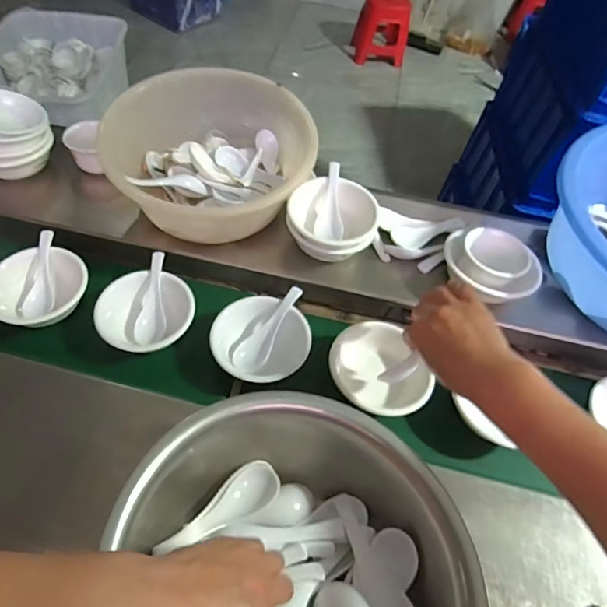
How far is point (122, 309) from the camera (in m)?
0.53
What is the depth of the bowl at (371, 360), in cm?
51.8
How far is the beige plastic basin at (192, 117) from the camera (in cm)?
60.6
